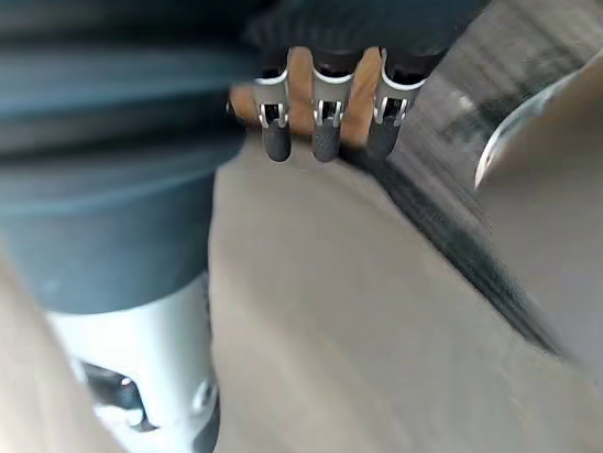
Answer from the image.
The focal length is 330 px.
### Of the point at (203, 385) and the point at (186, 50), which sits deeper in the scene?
point at (203, 385)

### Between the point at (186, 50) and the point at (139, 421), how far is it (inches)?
3.6

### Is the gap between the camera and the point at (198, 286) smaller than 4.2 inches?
Yes.

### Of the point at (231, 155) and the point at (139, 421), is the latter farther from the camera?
Yes.

